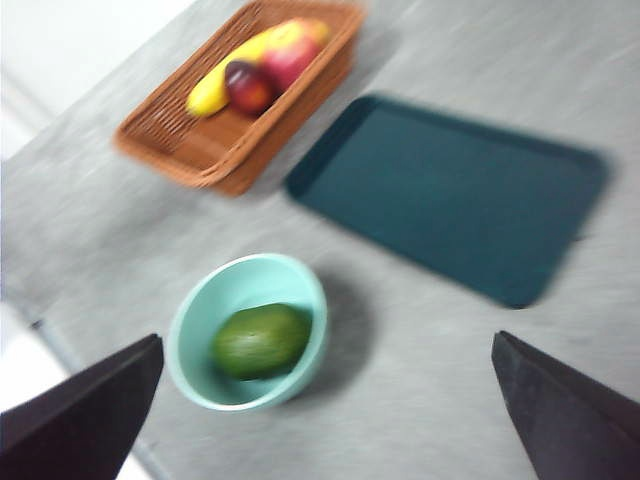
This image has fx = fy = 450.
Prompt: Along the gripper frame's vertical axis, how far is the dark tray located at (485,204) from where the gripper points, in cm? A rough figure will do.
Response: It's 4 cm down.

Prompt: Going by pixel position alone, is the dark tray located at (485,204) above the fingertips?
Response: Yes.

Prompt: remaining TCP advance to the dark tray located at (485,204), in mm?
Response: 263 mm along the approach axis.

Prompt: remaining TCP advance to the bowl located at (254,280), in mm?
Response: 236 mm along the approach axis.

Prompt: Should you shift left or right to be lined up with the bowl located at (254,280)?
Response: For the bowl located at (254,280), it's left.

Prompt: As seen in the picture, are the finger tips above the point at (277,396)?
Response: Yes.

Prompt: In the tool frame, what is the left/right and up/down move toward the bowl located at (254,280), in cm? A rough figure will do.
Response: It's 6 cm to the left and 10 cm down in the gripper's frame.

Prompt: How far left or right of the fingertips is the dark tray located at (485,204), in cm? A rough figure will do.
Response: Looks like 13 cm to the right.

